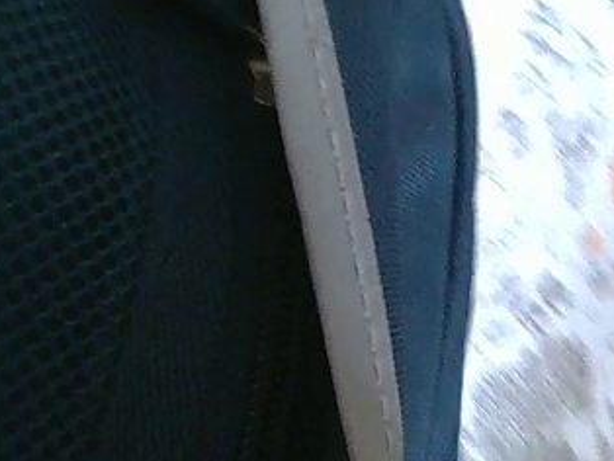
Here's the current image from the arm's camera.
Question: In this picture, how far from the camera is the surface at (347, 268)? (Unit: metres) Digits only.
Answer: 0.084

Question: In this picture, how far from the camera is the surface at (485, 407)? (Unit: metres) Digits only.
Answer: 0.342

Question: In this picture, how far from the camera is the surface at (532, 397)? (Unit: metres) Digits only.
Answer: 0.365

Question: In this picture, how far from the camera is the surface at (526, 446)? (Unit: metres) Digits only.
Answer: 0.363

